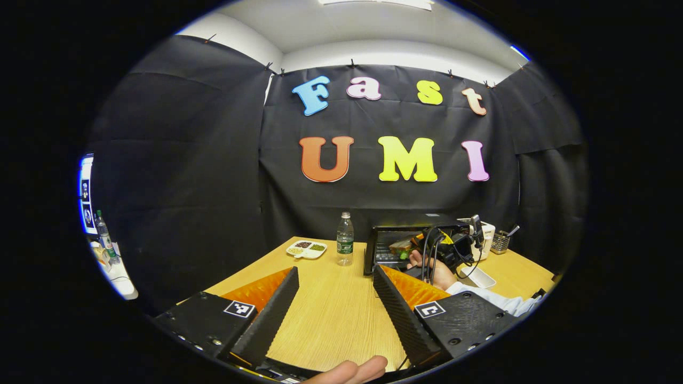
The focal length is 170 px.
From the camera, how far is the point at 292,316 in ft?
0.915

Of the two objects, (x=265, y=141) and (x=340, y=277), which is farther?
(x=265, y=141)

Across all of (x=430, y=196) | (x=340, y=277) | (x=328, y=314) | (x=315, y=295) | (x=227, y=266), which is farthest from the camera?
(x=430, y=196)

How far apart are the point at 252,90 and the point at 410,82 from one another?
3.358 feet

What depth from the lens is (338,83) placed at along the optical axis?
0.887 metres

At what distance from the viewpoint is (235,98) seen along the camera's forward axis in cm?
65.0

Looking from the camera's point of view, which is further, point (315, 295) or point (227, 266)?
point (227, 266)

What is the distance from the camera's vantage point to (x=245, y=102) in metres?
0.720

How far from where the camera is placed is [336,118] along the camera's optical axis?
2.971ft

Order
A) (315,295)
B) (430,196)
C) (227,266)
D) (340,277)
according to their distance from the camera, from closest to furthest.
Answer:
(315,295), (340,277), (227,266), (430,196)

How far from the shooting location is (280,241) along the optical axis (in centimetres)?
94.9

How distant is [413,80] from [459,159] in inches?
27.25

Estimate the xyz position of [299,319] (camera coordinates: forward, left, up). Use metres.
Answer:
(0.270, 0.089, -0.309)

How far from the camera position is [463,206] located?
77.6 cm

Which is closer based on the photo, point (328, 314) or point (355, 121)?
point (328, 314)

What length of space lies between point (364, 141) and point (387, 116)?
241 mm

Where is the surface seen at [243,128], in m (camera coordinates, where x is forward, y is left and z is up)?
(0.746, 0.519, 0.411)

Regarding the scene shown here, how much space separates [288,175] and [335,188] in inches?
10.99

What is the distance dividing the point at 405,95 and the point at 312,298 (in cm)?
124.7

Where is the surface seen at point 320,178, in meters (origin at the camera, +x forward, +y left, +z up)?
(0.915, 0.101, 0.105)

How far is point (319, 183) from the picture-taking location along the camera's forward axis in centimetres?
91.3

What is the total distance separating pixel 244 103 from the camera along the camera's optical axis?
0.712m

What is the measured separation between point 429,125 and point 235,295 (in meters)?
1.144
